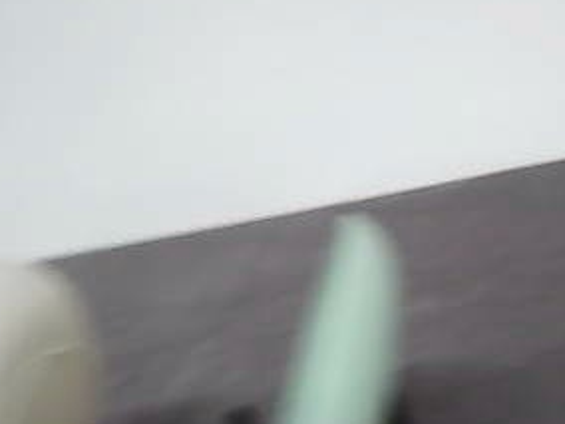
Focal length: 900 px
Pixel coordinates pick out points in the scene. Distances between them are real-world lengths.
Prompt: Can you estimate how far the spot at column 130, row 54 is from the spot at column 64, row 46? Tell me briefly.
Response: roughly 5.7 centimeters

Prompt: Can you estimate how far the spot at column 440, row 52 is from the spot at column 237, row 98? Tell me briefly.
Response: roughly 17.6 centimeters

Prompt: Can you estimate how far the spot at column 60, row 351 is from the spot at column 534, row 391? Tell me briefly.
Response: roughly 25.9 centimeters

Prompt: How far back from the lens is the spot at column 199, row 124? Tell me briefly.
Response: 80.0 centimeters or so.

